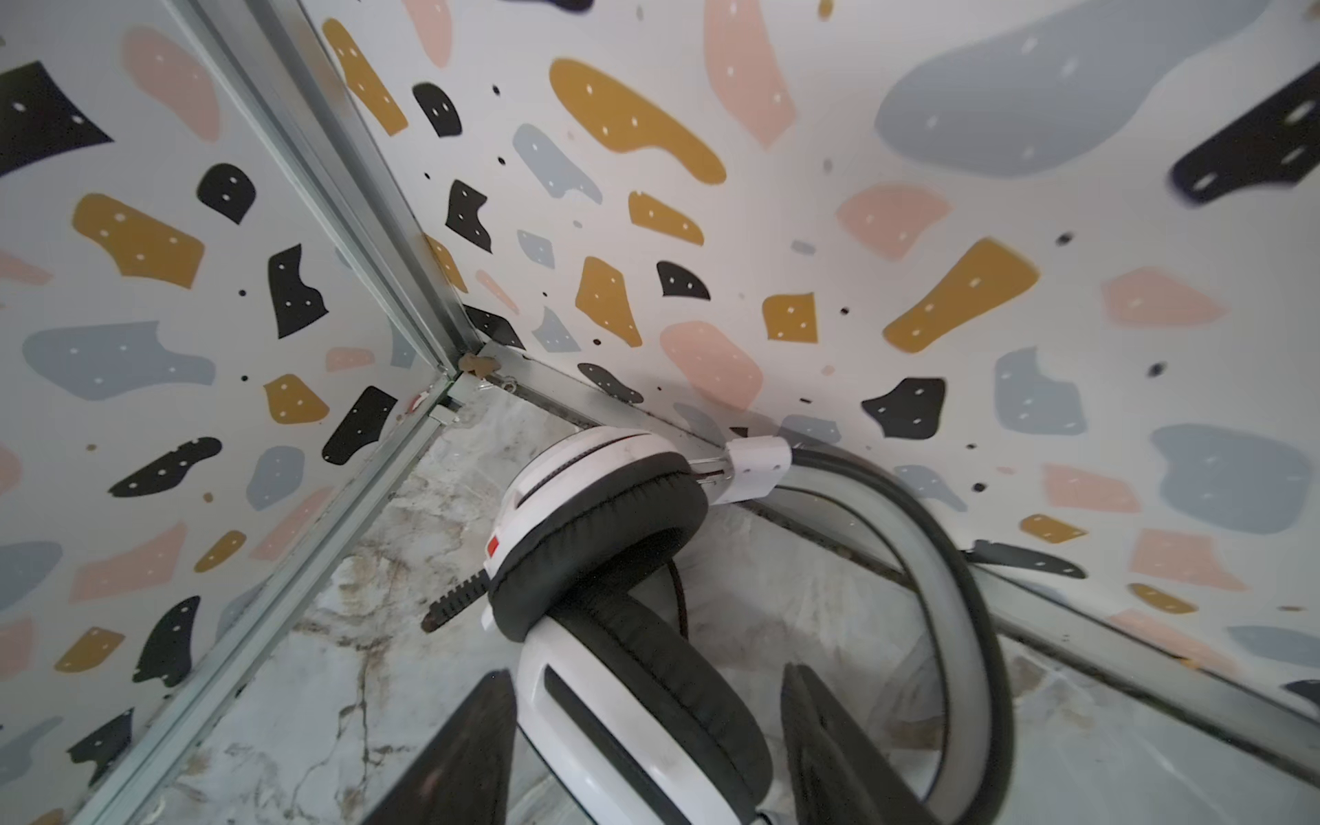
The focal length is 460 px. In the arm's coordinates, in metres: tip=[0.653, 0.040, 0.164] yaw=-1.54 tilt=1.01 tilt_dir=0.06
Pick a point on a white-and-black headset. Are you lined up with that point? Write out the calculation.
White-and-black headset: at (607, 514)
Going straight down, the gripper lands at: (652, 712)
Gap right in the image ≈ -0.016 m
Gap up in the image ≈ 0.058 m
Image right, in the arm's axes = (cos(yaw), sin(yaw)) = (cos(-1.54), sin(-1.54)) = (0.031, -1.000)
Image up, in the arm's axes = (-sin(yaw), cos(yaw)) = (1.000, 0.031)
Move = gap right · image right + gap up · image up = -0.016 · (0.031, -1.000) + 0.058 · (1.000, 0.031) = (0.058, 0.018) m
New position = tip + move = (0.653, 0.040) + (0.058, 0.018) = (0.711, 0.058) m
Length of the move = √(0.058² + 0.018²) = 0.061 m
Lined up (within 0.02 m)? 0.061 ≥ 0.02, so no
